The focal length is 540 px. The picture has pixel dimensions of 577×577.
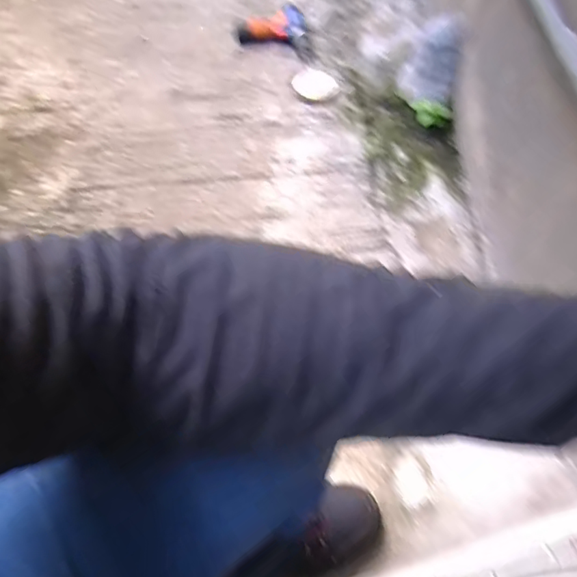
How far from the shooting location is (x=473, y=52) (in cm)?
122.0

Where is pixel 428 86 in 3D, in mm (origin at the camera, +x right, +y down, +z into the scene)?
(362, -521, 1379)

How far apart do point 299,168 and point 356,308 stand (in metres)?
1.115

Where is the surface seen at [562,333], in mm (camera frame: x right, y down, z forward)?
(113, 19, 221)

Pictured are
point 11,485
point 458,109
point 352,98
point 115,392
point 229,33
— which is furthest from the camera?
point 229,33

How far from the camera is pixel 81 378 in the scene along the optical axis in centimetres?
20.3

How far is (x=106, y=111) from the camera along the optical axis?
4.703 feet

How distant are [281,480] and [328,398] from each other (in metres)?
0.086

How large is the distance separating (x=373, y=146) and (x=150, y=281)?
1.160m

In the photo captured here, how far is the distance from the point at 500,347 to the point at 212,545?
20.8cm

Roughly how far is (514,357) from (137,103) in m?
1.436

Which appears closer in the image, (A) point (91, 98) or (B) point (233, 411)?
(B) point (233, 411)

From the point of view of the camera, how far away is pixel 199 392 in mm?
231

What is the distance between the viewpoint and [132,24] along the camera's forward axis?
65.94 inches

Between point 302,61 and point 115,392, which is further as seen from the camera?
point 302,61

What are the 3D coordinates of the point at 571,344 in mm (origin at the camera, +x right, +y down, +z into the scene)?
(116, 23, 220)

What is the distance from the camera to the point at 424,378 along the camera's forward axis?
0.225m

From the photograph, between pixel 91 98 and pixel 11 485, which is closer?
pixel 11 485

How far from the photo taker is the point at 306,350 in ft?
0.735

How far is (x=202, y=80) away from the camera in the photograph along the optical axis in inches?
58.91

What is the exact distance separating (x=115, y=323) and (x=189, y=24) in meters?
1.607

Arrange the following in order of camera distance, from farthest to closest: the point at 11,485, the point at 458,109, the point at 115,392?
the point at 458,109
the point at 11,485
the point at 115,392

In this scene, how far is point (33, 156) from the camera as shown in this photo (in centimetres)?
144.1
